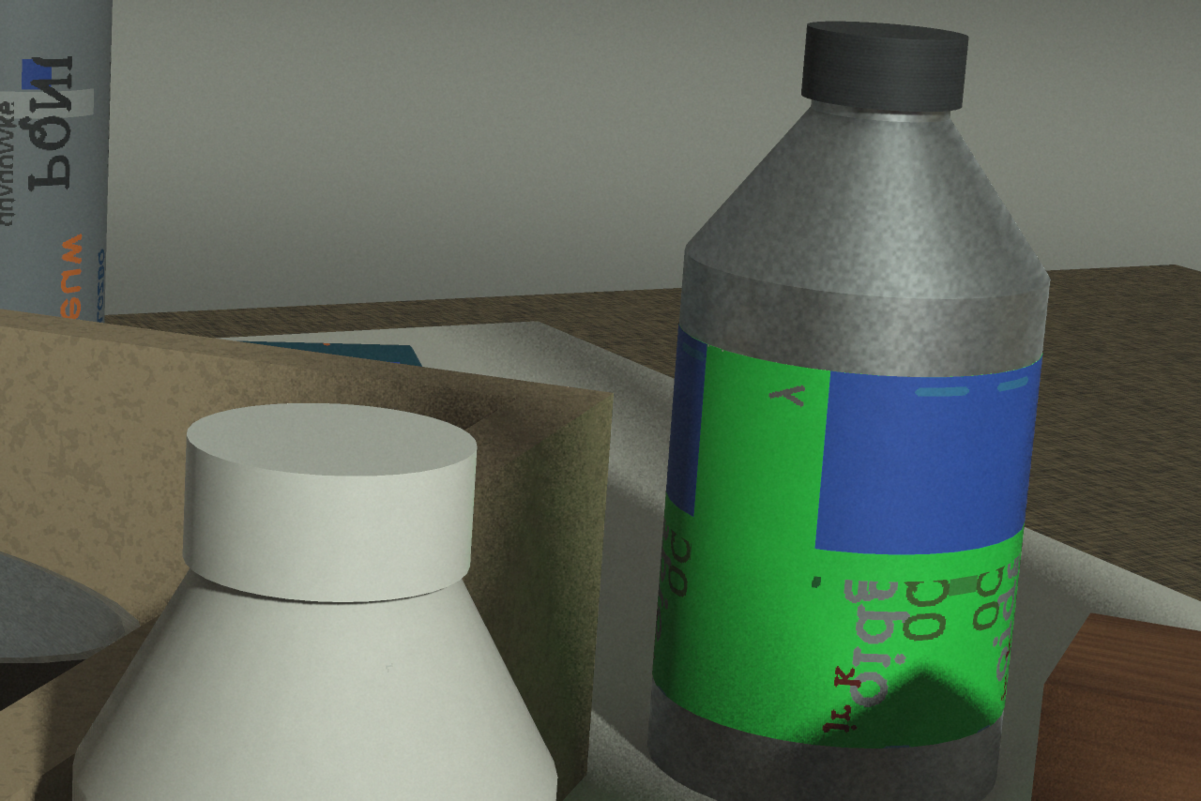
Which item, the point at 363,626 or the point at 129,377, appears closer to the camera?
the point at 363,626

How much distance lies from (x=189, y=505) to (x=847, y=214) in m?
0.228

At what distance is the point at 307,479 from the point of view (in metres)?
0.263

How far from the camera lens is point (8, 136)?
0.619 meters

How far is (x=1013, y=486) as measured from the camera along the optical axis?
49.6 cm

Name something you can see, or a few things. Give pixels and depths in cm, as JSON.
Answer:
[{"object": "bottle", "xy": [849, 449], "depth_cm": 47.8}]

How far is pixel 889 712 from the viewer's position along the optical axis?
49.1 cm

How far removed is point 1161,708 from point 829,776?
10.9cm

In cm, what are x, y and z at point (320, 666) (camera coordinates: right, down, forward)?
(-2.8, 2.6, 26.6)

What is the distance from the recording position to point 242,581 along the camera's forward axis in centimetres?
26.7

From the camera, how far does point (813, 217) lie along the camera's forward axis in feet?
1.576

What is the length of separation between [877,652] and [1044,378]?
471.4cm

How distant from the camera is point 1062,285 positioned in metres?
6.125

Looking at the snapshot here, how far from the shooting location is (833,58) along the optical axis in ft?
1.594

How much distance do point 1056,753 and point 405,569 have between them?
0.164 m

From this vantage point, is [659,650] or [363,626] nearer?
[363,626]

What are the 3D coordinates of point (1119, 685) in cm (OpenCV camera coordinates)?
(7.8, 4.3, 40.2)

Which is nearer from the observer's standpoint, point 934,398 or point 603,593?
point 934,398
